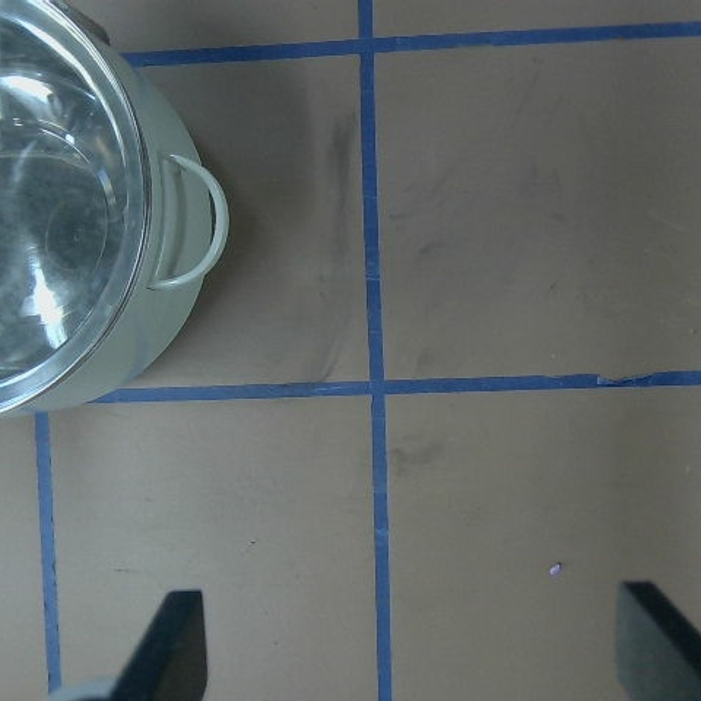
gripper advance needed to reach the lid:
263 mm.
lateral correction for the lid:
Left.
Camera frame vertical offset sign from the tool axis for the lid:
Up.
